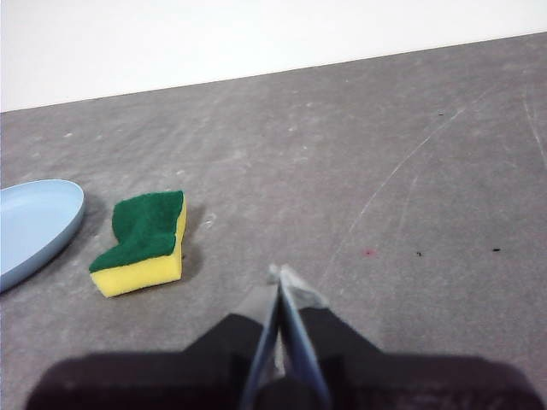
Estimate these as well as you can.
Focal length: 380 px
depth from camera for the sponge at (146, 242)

0.310 metres.

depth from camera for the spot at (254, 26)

0.719 metres.

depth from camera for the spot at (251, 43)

0.737 metres.

